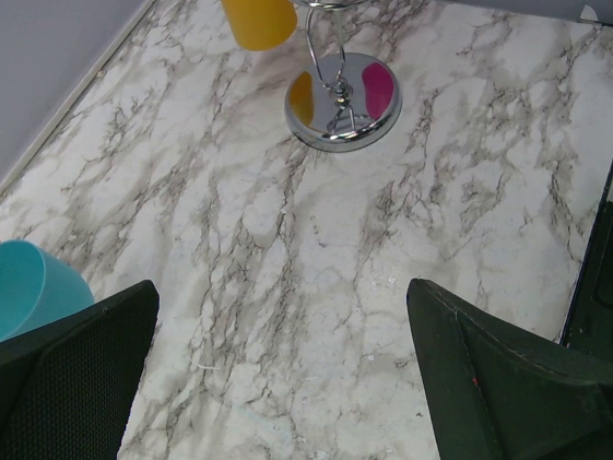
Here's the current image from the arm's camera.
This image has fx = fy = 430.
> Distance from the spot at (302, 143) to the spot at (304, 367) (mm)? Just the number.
271
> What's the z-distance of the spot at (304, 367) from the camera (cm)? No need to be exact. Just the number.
42
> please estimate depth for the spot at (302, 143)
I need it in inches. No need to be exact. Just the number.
21
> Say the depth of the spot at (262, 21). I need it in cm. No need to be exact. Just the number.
49
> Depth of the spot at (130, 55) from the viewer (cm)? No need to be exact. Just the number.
68
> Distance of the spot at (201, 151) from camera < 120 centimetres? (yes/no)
yes
